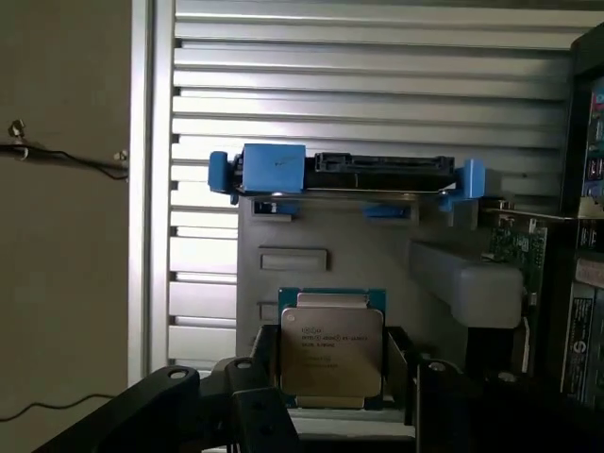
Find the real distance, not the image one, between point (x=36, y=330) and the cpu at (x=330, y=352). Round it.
approx. 140 cm
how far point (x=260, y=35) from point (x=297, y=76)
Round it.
approx. 5 cm
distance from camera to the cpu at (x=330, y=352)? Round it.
approx. 14 cm
